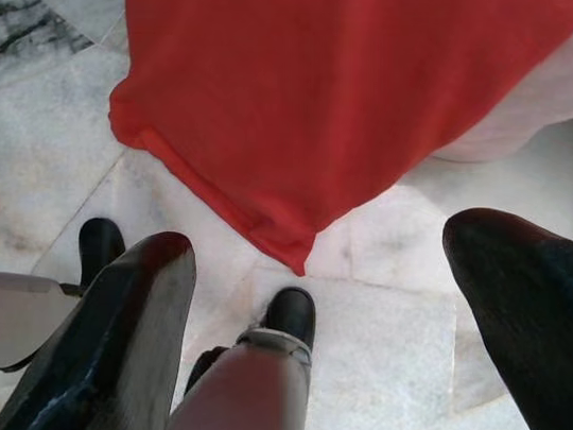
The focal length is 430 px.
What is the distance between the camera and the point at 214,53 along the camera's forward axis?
1.235 ft

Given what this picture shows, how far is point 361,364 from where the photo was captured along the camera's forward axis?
2.127 ft

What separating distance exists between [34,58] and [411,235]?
65.7 centimetres

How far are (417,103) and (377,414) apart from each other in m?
0.509

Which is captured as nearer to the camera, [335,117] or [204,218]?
[335,117]

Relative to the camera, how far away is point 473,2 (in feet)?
0.803

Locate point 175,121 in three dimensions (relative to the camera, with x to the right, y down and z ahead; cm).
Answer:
(-13.8, -11.6, 52.5)

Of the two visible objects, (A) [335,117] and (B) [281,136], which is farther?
(B) [281,136]

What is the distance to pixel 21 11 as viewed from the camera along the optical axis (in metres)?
0.671

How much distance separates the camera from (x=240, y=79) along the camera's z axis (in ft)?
1.254

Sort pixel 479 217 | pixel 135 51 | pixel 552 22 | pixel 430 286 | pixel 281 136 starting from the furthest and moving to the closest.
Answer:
pixel 430 286
pixel 135 51
pixel 281 136
pixel 552 22
pixel 479 217

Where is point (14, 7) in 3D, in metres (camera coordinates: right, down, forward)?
(-0.442, -0.336, 0.672)

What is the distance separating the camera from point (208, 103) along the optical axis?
0.443 metres

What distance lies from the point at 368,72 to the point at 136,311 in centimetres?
28.3

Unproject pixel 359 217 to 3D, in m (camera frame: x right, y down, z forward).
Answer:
(0.108, 0.003, 0.648)

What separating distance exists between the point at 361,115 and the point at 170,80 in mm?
230

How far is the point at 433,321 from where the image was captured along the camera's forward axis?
25.40 inches

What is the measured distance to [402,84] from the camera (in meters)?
0.306

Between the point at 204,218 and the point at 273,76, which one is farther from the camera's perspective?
the point at 204,218

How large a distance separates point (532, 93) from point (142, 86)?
41.4 cm

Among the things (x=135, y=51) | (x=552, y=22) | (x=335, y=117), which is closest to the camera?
(x=552, y=22)

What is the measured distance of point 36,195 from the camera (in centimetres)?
66.8

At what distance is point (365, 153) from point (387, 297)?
33.2cm
